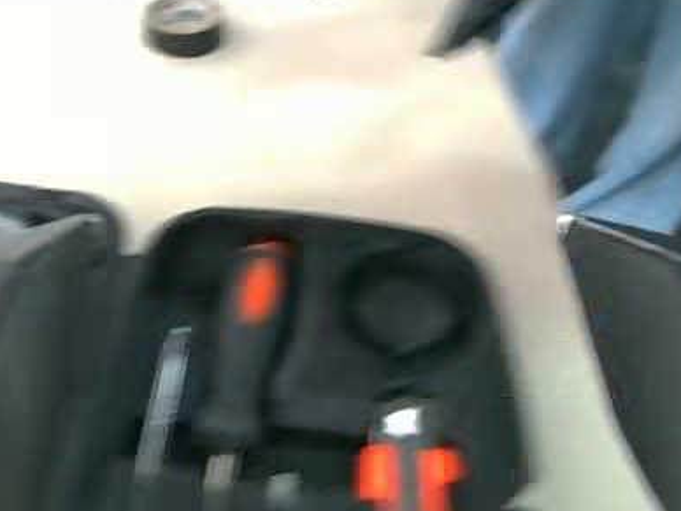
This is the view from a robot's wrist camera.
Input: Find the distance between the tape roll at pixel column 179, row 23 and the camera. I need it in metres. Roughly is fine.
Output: 0.42 m
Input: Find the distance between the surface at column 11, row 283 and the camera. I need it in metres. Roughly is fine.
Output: 0.07 m
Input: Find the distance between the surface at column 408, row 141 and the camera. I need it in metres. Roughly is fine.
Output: 0.38 m
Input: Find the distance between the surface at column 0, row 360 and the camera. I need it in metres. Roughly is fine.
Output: 0.07 m
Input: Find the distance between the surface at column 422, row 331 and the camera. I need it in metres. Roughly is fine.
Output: 0.28 m
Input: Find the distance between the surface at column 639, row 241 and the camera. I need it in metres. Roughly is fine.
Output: 0.09 m
